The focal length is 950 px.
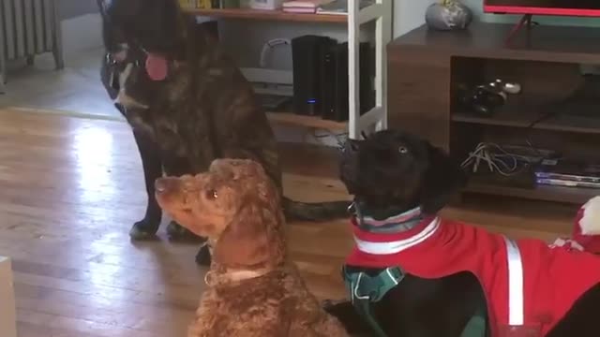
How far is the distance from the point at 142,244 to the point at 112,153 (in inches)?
44.3

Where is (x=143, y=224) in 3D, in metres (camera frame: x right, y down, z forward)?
(-0.53, 0.19, 3.24)

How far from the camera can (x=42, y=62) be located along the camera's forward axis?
20.0 ft

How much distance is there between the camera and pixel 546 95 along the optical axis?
3.64 meters

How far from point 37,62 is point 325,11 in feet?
9.64

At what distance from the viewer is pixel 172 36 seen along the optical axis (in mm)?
2988

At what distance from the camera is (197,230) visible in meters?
1.89

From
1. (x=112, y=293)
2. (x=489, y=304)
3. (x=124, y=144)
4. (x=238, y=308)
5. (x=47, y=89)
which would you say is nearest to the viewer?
(x=238, y=308)

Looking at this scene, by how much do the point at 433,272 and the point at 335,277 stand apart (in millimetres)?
741

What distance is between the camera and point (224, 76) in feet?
10.4

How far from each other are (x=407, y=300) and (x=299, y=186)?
1.58m

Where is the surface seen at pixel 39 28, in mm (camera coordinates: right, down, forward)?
(-1594, -859, 5805)

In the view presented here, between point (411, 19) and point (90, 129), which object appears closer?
point (411, 19)

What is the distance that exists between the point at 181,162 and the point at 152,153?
0.14 metres

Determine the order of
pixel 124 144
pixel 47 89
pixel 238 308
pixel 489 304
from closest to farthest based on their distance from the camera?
pixel 238 308 < pixel 489 304 < pixel 124 144 < pixel 47 89

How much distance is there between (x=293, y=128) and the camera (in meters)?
4.33

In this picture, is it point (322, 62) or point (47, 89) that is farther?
point (47, 89)

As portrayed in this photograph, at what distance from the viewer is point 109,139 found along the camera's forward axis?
441 centimetres

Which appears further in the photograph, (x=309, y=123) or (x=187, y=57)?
(x=309, y=123)

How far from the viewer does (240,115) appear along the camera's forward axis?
320cm

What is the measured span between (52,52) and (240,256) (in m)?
4.47

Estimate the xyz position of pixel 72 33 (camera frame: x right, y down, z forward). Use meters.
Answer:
(-1.52, -0.91, 6.33)

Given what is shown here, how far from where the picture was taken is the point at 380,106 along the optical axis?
389 centimetres
